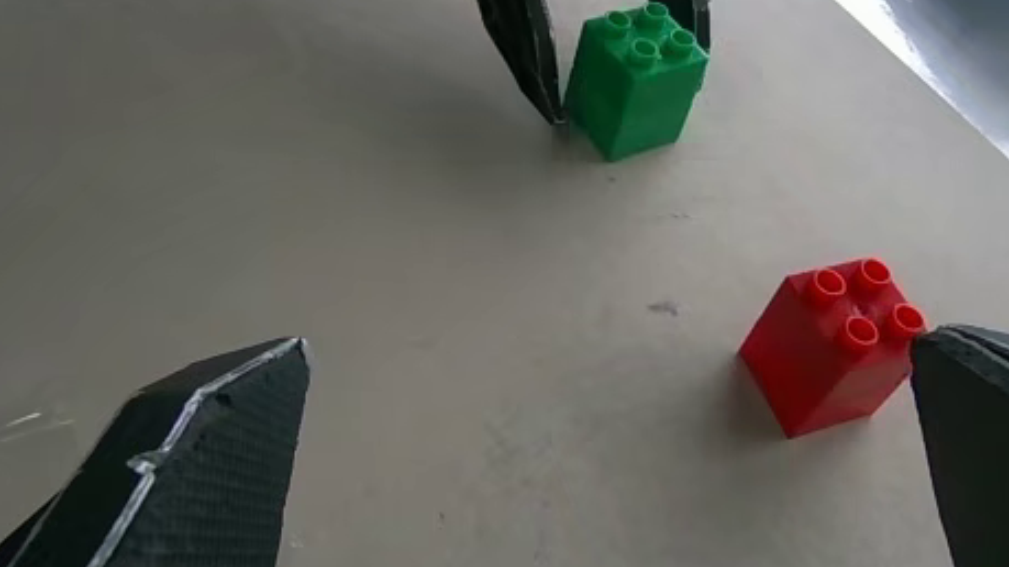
- Wedging a spacer between the small red studded plastic brick at (827, 343) and the green cube at (636, 73), should it be placed just right or left of the green cube at (636, 73) in the image?
- right
- If I drag the small red studded plastic brick at (827, 343) straight away from the green cube at (636, 73), which way does it move in the image, right or left?
- right
